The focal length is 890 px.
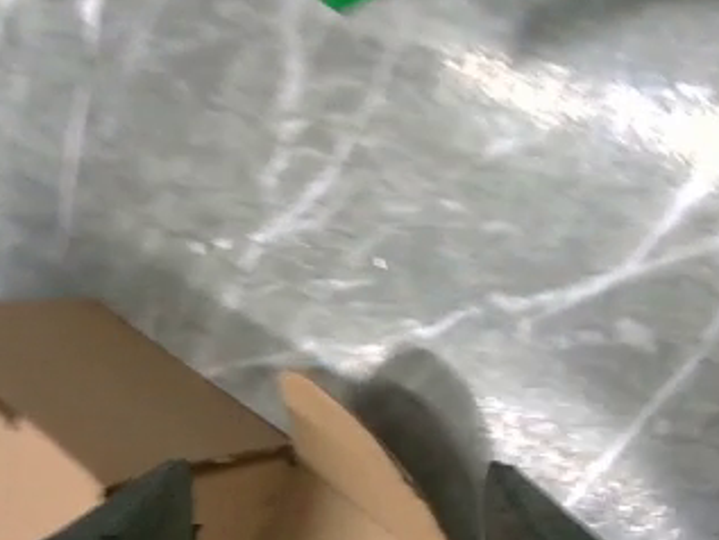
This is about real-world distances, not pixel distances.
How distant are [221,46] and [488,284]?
0.11 meters

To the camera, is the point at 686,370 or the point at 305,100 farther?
the point at 305,100

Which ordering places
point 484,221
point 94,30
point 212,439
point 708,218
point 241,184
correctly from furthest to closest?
point 94,30
point 241,184
point 212,439
point 484,221
point 708,218

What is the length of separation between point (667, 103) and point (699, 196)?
0.062 feet

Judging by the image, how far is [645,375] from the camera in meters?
0.17

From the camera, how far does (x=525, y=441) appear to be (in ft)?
0.63

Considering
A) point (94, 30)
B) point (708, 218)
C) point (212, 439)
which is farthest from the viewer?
point (94, 30)

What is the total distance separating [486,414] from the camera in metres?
0.20

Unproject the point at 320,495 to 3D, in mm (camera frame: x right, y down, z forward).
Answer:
(-10, 59, 227)

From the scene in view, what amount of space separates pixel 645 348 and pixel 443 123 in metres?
0.07

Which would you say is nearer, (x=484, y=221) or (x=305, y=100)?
(x=484, y=221)

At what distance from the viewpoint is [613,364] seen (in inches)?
7.05

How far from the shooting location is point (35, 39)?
0.31 m

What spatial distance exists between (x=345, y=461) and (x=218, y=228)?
0.261 feet

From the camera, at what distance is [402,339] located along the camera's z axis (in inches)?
8.40

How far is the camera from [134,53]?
27.8 cm

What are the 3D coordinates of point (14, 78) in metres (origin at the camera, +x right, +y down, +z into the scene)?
(-0.121, -0.066, 0.322)

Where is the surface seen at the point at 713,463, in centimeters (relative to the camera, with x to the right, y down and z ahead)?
(6.8, 3.7, 16.6)

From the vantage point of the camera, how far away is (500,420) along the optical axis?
19.6 centimetres

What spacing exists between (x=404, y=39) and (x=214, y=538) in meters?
0.13

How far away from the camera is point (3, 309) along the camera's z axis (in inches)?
10.38

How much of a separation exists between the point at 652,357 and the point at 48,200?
0.22 m

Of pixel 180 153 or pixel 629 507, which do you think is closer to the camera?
pixel 629 507
